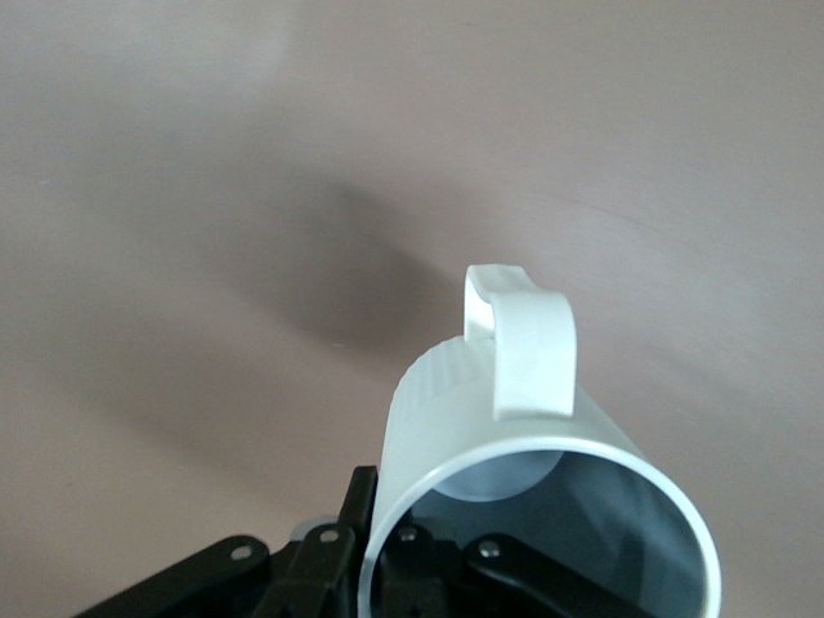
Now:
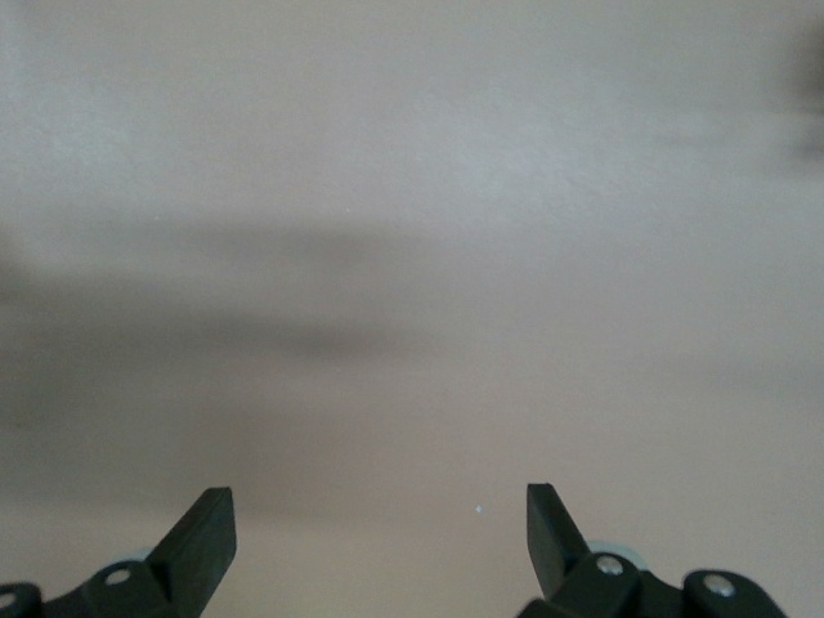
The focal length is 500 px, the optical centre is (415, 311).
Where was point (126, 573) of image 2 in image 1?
on the gripper
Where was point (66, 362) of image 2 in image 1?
[151, 443]
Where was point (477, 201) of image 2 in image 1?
[729, 500]
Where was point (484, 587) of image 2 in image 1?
out of view
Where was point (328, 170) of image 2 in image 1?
hidden
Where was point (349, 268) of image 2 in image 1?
hidden
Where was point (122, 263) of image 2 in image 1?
[270, 373]
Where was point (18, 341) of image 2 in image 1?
[110, 398]
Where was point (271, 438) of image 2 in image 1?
out of view
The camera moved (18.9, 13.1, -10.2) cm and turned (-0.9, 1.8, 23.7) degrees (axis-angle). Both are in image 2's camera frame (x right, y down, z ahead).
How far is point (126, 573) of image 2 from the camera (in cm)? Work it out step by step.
In image 1: it moves with the camera, so can't triangulate
Estimated depth ≈ 10.4 cm
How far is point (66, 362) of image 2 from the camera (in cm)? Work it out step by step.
In image 1: (151, 443)
Lens distortion: small
With the camera's turn undone = (151, 443) rotated by (0.9, -1.8, -23.7) degrees = (208, 536)
Disparity in y = 536 - 362 = 174 px
Pixels from centre = 536 - 311 = 225 px
Depth = (focal length * move down - pixels from centre * move ahead) / disparity = (500 * 13.1 - 225 * (-10.2)) / 174 = (6550 - (-2295)) / 174 = 8845 / 174 = 50.8 cm
